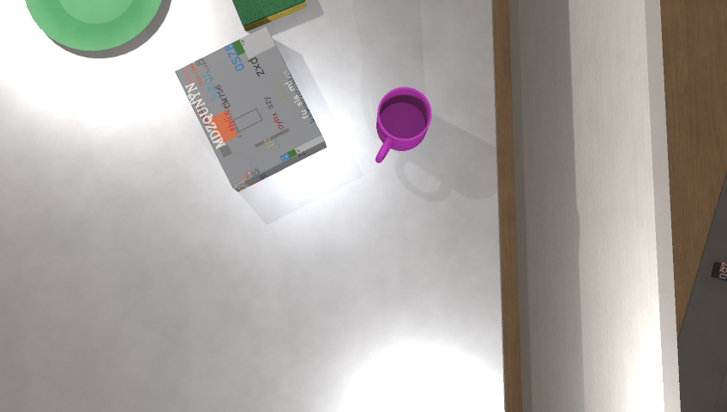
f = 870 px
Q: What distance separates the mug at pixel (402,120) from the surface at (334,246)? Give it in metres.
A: My estimate is 0.2m.
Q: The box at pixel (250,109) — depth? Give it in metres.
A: 1.3m, roughly.
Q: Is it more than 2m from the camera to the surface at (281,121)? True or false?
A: false
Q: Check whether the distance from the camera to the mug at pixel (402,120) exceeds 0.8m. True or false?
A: true
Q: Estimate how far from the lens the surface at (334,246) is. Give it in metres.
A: It's about 1.3m away.
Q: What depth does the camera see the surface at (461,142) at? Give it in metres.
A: Looks like 1.4m.
